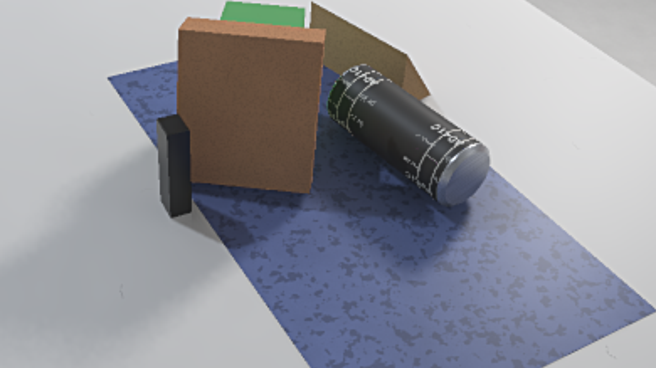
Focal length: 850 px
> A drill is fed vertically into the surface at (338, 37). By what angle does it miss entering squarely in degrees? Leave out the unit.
90
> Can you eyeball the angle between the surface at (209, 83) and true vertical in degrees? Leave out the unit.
14
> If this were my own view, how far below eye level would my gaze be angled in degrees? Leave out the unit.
39
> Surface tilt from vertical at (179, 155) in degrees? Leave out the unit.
0
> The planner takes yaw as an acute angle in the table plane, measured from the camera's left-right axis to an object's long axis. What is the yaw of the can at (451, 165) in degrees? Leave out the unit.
52
